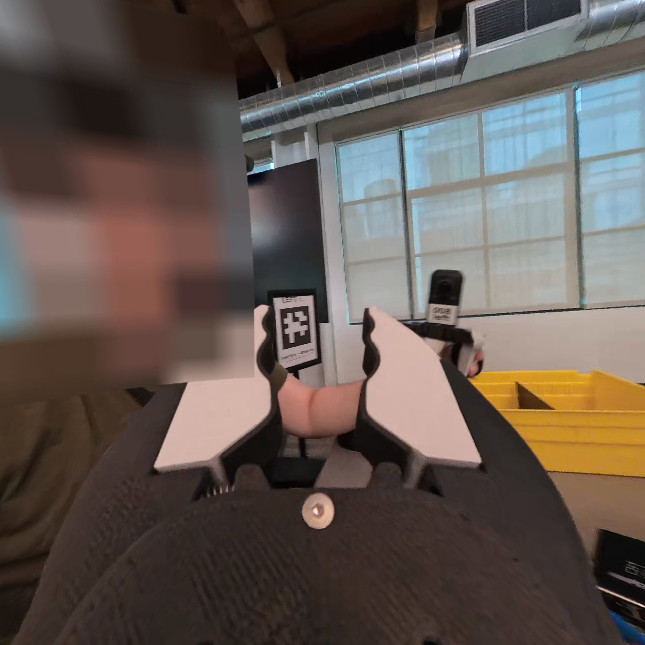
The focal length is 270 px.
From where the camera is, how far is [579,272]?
2.586 metres

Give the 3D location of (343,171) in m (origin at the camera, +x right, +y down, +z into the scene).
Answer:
(0.239, -1.723, 3.080)

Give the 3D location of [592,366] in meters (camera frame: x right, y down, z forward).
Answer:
(2.538, 0.409, 2.544)

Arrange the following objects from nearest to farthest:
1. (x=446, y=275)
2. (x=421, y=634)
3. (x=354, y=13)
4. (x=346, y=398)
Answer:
(x=421, y=634), (x=446, y=275), (x=346, y=398), (x=354, y=13)

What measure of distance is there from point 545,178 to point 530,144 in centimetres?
36.0

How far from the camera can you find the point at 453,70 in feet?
6.753

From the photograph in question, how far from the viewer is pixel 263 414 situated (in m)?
0.073

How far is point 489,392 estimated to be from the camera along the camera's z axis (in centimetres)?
59.6

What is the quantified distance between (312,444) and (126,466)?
2.129 metres

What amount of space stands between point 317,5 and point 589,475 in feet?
9.173

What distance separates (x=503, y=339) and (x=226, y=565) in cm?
325.0

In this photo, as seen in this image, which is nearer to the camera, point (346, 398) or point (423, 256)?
point (346, 398)

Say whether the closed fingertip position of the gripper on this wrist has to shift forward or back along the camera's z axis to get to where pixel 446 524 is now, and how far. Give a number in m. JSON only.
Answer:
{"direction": "back", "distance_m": 0.097}

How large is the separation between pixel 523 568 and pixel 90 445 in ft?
1.235

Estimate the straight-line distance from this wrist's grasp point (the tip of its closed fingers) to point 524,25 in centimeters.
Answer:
286.5

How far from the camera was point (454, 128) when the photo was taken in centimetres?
276.0

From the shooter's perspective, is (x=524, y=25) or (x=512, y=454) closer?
(x=512, y=454)

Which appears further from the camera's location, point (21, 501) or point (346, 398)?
point (346, 398)

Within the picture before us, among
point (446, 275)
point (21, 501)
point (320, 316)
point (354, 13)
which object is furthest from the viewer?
point (354, 13)

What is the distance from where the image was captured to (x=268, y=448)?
0.073m

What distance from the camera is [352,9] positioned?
2260mm

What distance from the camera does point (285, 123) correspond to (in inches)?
97.06

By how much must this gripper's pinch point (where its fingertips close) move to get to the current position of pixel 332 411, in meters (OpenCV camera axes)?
(0.021, 0.176, 0.369)

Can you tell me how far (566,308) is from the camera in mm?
2633

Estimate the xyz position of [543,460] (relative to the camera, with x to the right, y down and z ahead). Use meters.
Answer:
(0.336, 0.209, 0.411)

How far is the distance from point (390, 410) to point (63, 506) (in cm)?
34.3

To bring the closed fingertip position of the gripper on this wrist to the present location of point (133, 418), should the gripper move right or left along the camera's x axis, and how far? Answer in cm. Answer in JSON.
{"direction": "left", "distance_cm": 4.9}
